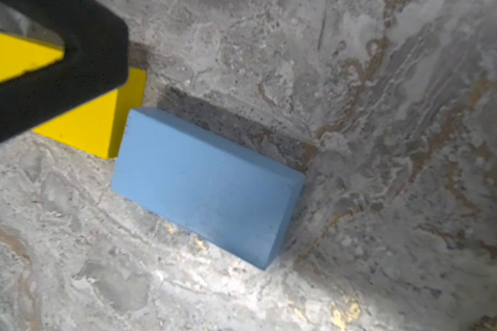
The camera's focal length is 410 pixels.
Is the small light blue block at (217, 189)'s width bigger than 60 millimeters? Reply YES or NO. NO
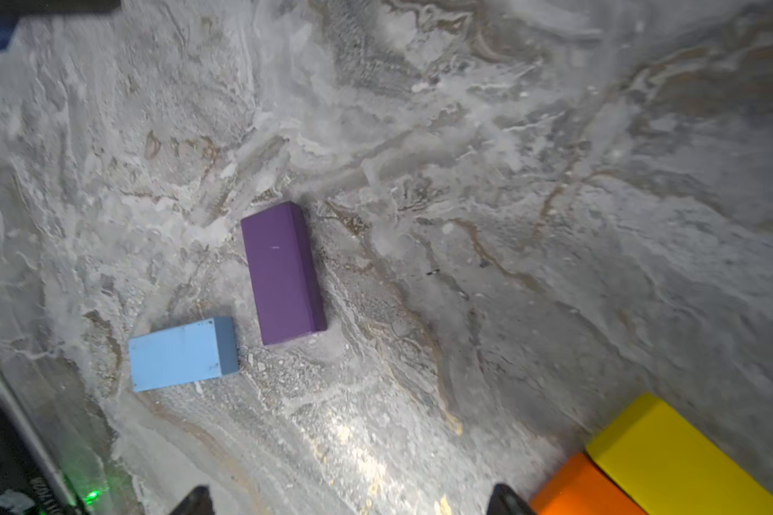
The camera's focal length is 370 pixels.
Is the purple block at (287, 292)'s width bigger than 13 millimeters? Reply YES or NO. YES
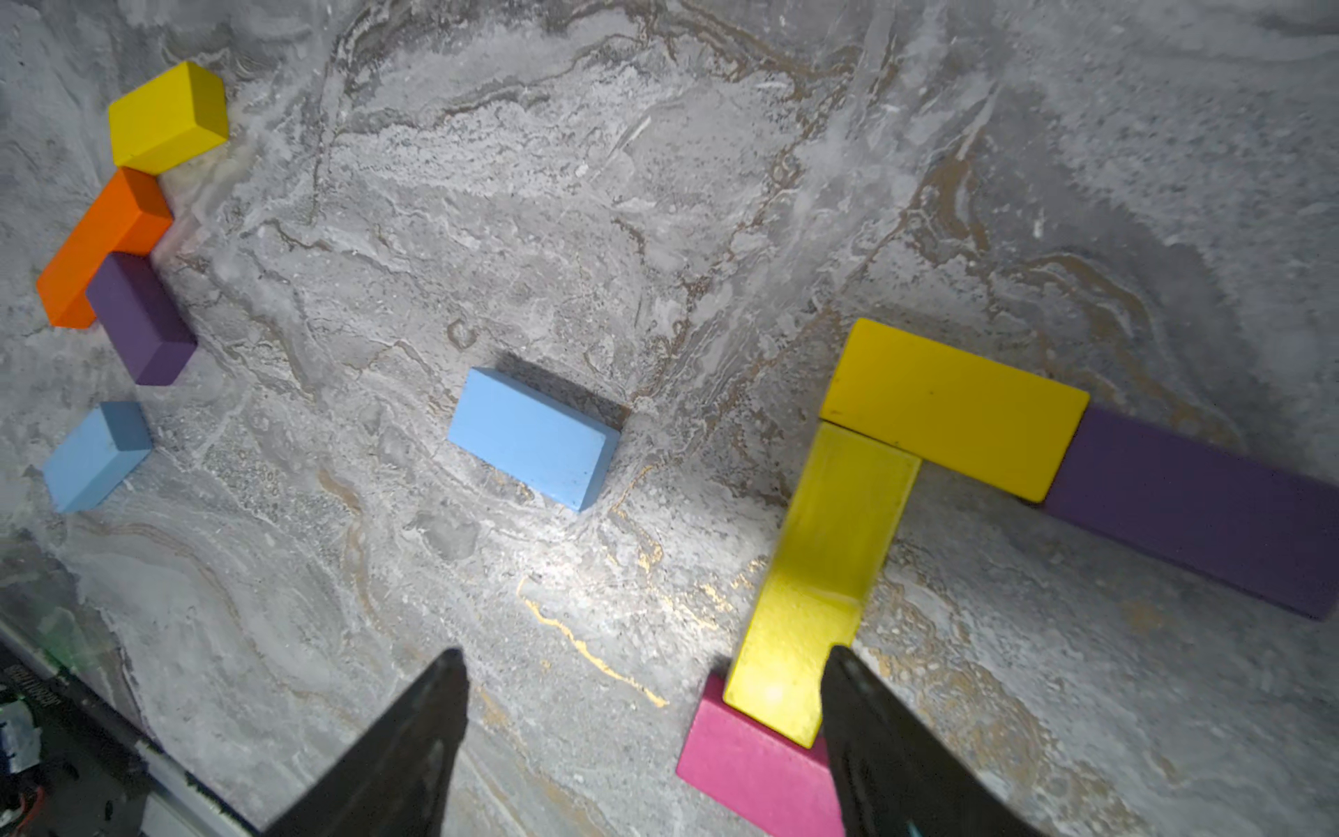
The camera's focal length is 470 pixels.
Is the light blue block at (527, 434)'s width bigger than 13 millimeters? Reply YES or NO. YES
